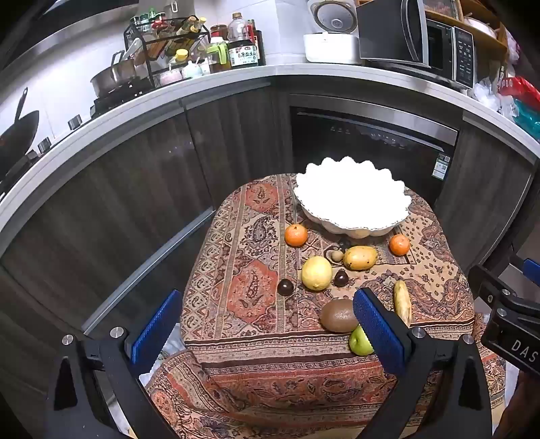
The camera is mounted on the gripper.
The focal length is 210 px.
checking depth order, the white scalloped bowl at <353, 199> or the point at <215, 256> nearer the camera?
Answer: That would be the point at <215, 256>.
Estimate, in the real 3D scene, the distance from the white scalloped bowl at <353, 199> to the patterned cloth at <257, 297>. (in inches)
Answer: They're about 13.8 inches apart.
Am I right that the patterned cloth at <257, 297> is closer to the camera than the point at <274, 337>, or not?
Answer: No.
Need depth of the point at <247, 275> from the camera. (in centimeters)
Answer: Looks like 39.4 centimeters.
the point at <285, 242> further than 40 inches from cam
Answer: No.
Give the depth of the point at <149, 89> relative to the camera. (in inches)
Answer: Somewhere near 19.5 inches.
